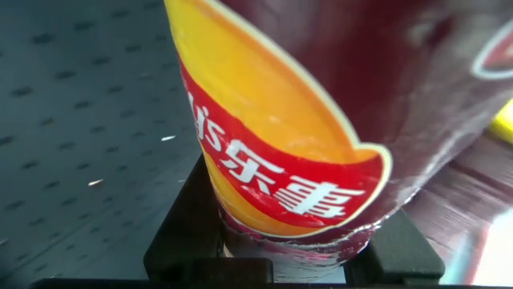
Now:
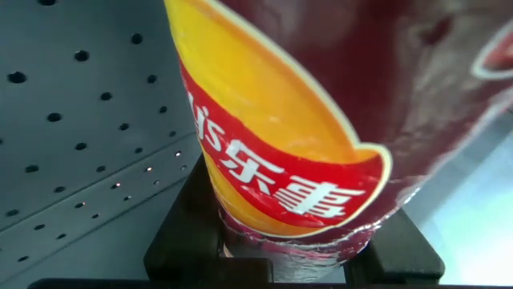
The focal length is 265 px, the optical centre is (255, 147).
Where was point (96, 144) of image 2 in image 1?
[154, 153]
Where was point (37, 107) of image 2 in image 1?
[133, 132]
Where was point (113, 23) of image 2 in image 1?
[168, 87]
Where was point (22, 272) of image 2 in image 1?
[105, 253]
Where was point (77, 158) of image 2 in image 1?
[145, 163]
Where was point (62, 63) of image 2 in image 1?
[146, 108]
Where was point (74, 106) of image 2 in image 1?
[148, 130]
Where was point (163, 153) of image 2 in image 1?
[187, 160]
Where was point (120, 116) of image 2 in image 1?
[167, 135]
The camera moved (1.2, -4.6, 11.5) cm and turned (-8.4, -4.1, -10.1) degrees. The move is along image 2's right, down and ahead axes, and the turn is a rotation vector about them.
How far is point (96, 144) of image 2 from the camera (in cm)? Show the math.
Match in image 1: (154, 153)
Lens distortion: small
With the camera's turn undone = (154, 153) rotated by (8.4, 4.1, 10.1) degrees = (178, 98)
Shift in x = 178 − 96 = 82 px
Pixels from centre = 178 − 255 = -77 px
Depth = (focal length × move right − pixels from centre × move ahead) / shift = (265 × 1.2 − (-77) × 11.5) / 82 = (318 − (-885.5)) / 82 = 1203.5 / 82 = 14.7 cm
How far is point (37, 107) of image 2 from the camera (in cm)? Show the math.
Match in image 1: (133, 132)
Lens distortion: small
With the camera's turn undone = (133, 132) rotated by (8.4, 4.1, 10.1) degrees = (160, 74)
Shift in x = 160 − 37 = 123 px
Pixels from centre = 160 − 255 = -95 px
Depth = (focal length × move right − pixels from centre × move ahead) / shift = (265 × 1.2 − (-95) × 11.5) / 123 = (318 − (-1092.5)) / 123 = 1410.5 / 123 = 11.5 cm
